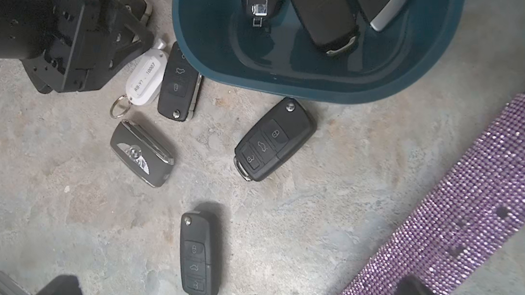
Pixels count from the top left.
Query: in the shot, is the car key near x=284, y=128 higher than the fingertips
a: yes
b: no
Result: a
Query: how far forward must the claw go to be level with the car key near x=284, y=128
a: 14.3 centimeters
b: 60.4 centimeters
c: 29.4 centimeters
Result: a
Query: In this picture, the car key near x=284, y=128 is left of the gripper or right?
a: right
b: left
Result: a
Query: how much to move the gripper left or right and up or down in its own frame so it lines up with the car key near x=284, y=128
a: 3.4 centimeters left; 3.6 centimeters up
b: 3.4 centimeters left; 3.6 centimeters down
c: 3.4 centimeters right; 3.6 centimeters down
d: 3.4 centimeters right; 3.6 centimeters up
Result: c
